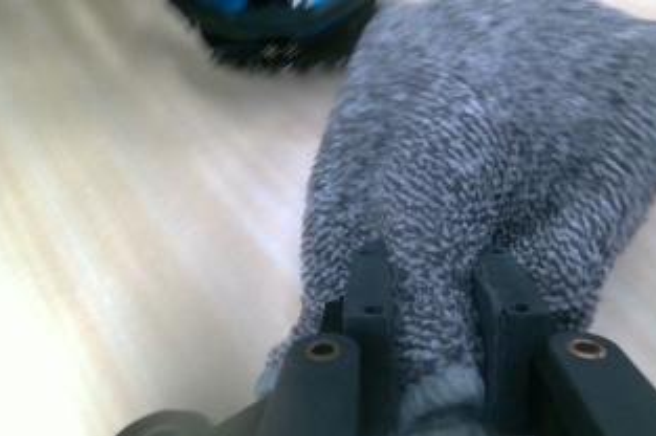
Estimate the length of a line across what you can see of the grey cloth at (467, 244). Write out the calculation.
True size ≈ 6.3 cm
Endpoints: (308, 189), (599, 290)
Size in pixels = sqrt((599 - 308)^2 + (290 - 189)^2) = 308 px
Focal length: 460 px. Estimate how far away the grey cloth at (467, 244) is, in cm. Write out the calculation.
Distance = focal length * true size / size in pixels = 460 * 6.3 / 308 = 9.4 cm
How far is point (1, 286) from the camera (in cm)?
14.4
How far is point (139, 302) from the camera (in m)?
0.14
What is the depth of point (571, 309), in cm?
8.4
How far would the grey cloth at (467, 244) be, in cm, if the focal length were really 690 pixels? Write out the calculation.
Distance = focal length * true size / size in pixels = 690 * 6.3 / 308 = 14.1 cm
